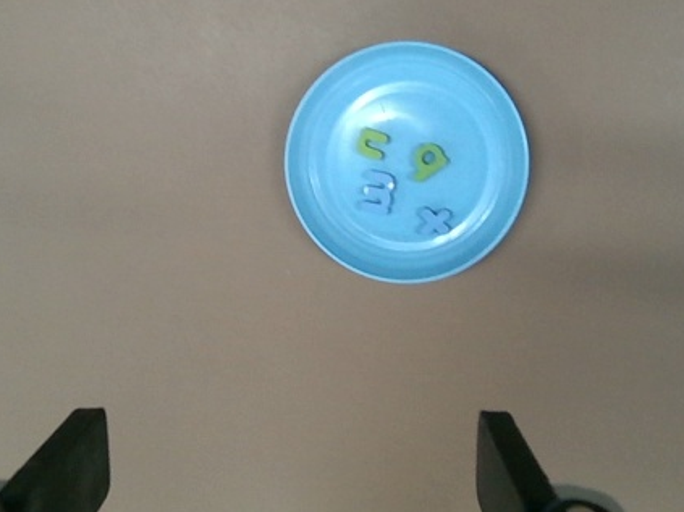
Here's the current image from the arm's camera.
The real width of the round blue plastic plate at (408, 142) is roughly 20 cm.
